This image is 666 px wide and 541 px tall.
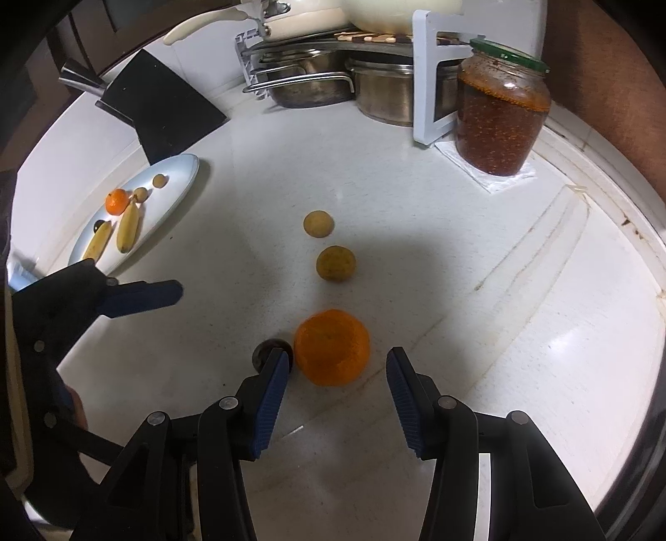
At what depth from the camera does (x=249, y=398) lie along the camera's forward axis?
0.081 meters

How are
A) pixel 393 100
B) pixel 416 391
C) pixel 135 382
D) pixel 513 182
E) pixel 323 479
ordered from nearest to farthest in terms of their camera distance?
pixel 416 391 < pixel 323 479 < pixel 135 382 < pixel 513 182 < pixel 393 100

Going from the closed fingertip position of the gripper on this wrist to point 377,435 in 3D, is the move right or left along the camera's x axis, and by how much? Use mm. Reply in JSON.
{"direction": "right", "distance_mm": 24}

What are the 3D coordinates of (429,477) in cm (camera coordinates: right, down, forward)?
(5.8, 12.0, 12.0)

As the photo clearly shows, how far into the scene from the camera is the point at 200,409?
15.9 cm

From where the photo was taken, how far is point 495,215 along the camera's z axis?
0.204 meters

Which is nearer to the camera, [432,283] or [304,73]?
[432,283]

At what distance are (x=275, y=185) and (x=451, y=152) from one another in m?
0.206

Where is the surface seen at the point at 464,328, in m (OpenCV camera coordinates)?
(0.090, 0.030, 0.163)

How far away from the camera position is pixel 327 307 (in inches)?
7.28

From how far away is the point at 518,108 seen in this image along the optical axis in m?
0.143

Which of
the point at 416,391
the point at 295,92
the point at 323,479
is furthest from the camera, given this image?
the point at 295,92

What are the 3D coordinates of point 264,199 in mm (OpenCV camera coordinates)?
(-76, -90, 251)

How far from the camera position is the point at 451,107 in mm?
224

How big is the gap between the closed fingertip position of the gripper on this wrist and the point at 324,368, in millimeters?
15

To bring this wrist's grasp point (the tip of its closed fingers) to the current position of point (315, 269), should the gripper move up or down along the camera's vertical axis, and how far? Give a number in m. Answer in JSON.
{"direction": "up", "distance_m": 0.050}

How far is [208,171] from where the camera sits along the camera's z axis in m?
0.305

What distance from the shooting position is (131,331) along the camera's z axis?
20.0 cm

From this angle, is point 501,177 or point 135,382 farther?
point 501,177

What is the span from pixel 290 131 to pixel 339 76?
4.38 inches

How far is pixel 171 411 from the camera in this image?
15.9 cm

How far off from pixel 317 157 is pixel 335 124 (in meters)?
0.090

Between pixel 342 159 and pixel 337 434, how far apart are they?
0.880ft

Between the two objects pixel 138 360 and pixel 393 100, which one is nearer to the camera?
pixel 138 360

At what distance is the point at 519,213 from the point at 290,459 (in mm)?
290

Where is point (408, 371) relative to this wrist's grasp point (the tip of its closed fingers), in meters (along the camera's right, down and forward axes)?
(0.028, -0.002, -0.034)

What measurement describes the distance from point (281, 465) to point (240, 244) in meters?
0.189
